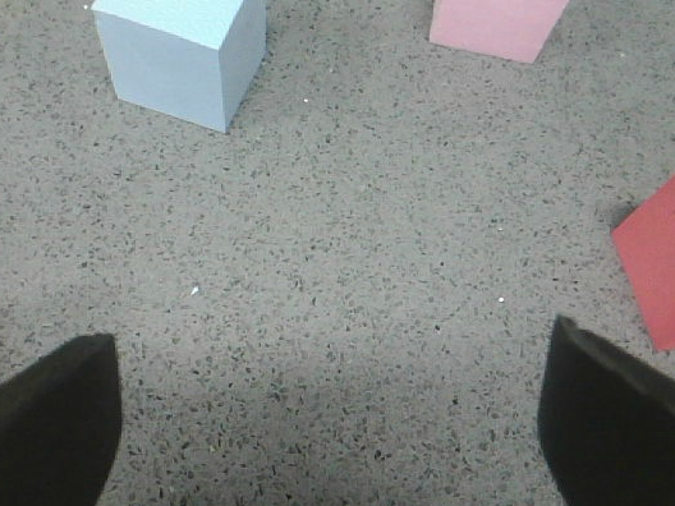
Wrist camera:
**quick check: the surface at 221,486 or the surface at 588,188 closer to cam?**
surface at 221,486

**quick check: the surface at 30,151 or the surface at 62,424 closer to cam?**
surface at 62,424

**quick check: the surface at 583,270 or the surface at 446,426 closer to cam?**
surface at 446,426

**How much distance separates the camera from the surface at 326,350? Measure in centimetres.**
27.7

